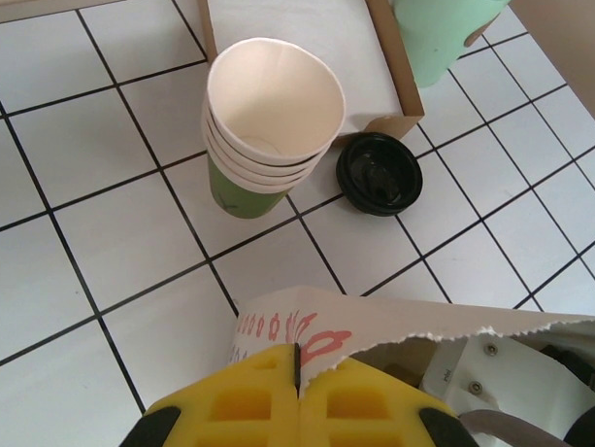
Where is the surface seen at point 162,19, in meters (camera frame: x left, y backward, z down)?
(0.148, -0.418, -0.223)

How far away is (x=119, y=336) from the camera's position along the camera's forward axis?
1.016 feet

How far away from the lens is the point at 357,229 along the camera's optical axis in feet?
1.315

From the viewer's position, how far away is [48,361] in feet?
0.953

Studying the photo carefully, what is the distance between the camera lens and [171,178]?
1.193 ft

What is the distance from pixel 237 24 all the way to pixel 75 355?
0.348 metres

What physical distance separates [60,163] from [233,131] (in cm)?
16.1

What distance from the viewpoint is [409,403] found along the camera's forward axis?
65mm

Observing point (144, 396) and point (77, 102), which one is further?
point (77, 102)

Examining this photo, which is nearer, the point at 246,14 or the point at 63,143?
the point at 63,143

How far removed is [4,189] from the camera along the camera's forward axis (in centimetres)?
32.0

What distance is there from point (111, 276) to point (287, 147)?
18.6 cm

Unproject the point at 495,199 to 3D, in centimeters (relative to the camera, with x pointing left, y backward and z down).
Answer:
(-24.1, -46.6, -2.9)

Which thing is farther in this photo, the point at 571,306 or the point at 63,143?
the point at 571,306

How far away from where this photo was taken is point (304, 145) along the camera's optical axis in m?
0.304

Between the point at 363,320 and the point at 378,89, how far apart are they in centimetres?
39.6

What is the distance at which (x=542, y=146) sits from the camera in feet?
1.706

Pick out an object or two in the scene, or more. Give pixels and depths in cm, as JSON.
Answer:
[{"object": "shallow cardboard tray", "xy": [384, 48], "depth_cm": 45.0}, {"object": "loose black lid", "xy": [379, 172], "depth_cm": 41.0}]
